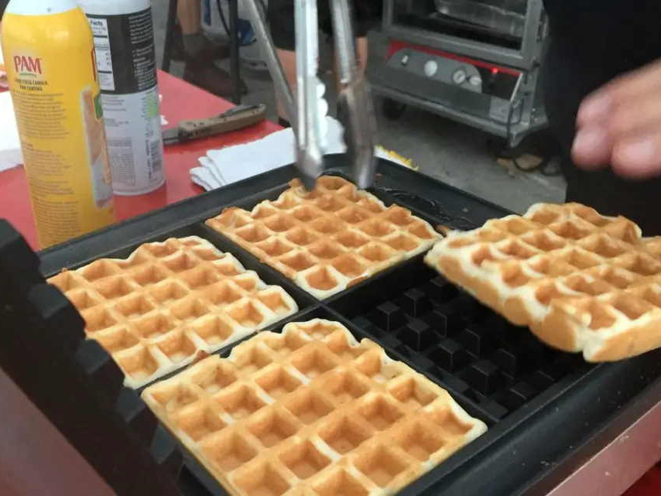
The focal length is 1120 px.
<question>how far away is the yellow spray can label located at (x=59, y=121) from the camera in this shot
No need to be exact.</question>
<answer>Roughly 94 centimeters.</answer>
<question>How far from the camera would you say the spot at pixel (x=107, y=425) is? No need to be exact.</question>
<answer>The camera is 58 centimeters from the spot at pixel (x=107, y=425).</answer>
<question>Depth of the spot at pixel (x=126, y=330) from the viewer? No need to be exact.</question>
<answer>Estimated at 89 centimeters.</answer>
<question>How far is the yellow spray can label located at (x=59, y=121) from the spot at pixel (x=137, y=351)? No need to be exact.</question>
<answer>roughly 21 centimeters</answer>
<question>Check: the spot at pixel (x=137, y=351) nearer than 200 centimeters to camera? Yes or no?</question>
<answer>yes</answer>
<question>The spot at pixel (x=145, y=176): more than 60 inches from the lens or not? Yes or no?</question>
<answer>no</answer>
